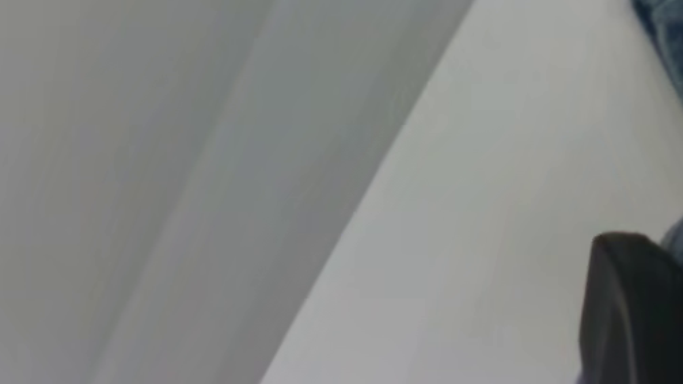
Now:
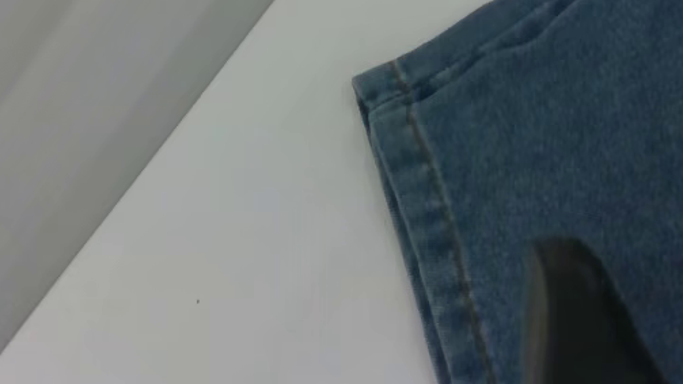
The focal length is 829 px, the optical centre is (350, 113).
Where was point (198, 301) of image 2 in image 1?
[459, 295]
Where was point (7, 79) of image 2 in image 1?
[213, 70]
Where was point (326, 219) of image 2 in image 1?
[614, 166]
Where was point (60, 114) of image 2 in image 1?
[273, 103]
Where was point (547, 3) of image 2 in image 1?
out of view
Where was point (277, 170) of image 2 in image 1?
[535, 116]
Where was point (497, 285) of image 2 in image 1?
out of view
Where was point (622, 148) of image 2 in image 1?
out of view
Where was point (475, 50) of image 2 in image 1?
out of view
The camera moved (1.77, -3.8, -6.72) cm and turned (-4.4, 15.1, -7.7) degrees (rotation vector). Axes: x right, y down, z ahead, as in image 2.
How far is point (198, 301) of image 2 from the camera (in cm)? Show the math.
In image 1: (459, 295)
Lens distortion: small
Corrected for the turn = (459, 295) rotated by (4.4, -15.1, 7.7) degrees = (219, 228)
Shift in y = 228 - 301 = -73 px
Pixels from centre = 228 - 113 = 115 px
Depth = (focal length * move down - pixels from centre * move ahead) / shift = (829 * (-3.8) - 115 * (-6.72)) / (-73) = (-3150.2 - (-772.8)) / (-73) = -2377.4 / (-73) = 32.6 cm
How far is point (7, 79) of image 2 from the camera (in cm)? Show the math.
In image 1: (213, 70)
Lens distortion: small
Corrected for the turn = (213, 70) rotated by (4.4, -15.1, 7.7) degrees = (-17, -36)
Shift in y = -36 - 79 = -115 px
Pixels from centre = -36 - 113 = -149 px
Depth = (focal length * move down - pixels from centre * move ahead) / shift = (829 * (-3.8) - (-149) * (-6.72)) / (-115) = (-3150.2 - 1001.28) / (-115) = -4151.48 / (-115) = 36.1 cm
